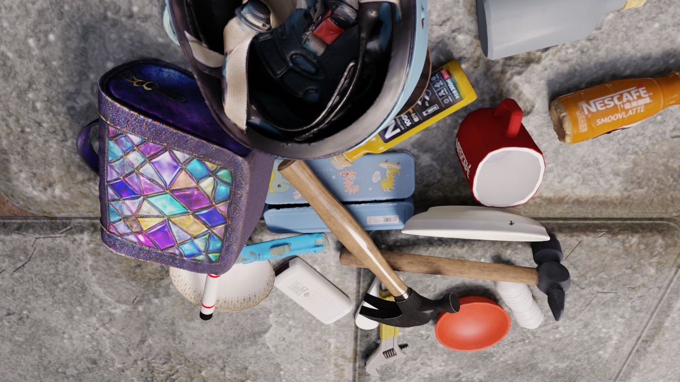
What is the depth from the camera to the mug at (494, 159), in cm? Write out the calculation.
Edges: (480, 108), (520, 205)
Actual size across the view ≈ 12.4 cm
Size in pixels = √((520 − 480)² + (205 − 108)²) = 105 px
Focal length ≈ 490 px
Depth = focal length × actual size / size in pixels = 490 × 12.4 / 105 = 57.9 cm
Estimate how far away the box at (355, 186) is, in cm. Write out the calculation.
Edges: (267, 195), (414, 189)
Actual size across the view ≈ 19.8 cm
Size in pixels = √((414 − 267)² + (195 − 189)²) = 147 px
Depth = focal length × actual size / size in pixels = 490 × 19.8 / 147 = 66.0 cm
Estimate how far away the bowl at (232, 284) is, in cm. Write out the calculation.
Edges: (172, 283), (274, 276)
Actual size across the view ≈ 14.8 cm
Size in pixels = √((274 − 172)² + (283 − 276)²) = 102 px
Depth = focal length × actual size / size in pixels = 490 × 14.8 / 102 = 71.1 cm
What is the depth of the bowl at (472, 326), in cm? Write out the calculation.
Edges: (435, 324), (510, 324)
Actual size across the view ≈ 12.4 cm
Size in pixels = 510 − 435 = 75 px
Depth = focal length × actual size / size in pixels = 490 × 12.4 / 75 = 81.0 cm
